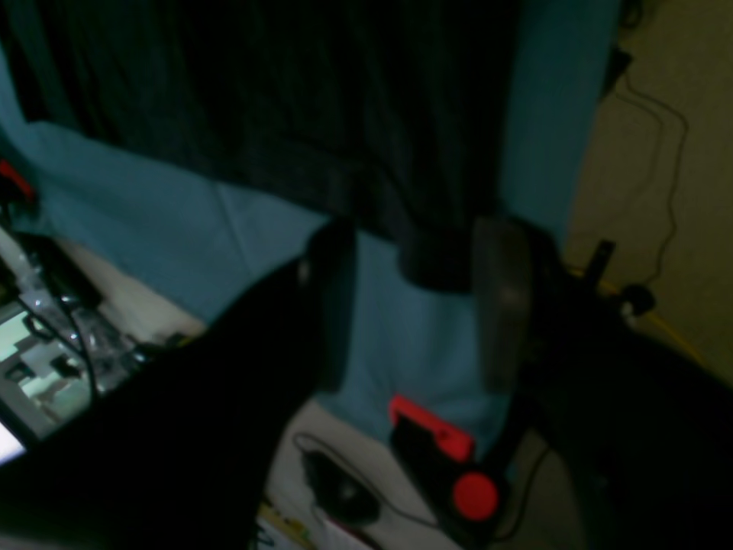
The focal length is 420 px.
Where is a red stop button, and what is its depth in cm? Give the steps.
Pixel: (476, 495)
Endpoints: (453, 496), (498, 496)
Span in the image = 498 - 453 = 45 px
Physical span: about 2.5 cm
Depth = focal length * physical span / span in the image = 420 * 2.5 / 45 = 23.3 cm
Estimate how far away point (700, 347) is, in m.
0.958
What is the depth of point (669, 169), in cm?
78.3
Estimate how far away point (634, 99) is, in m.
0.744
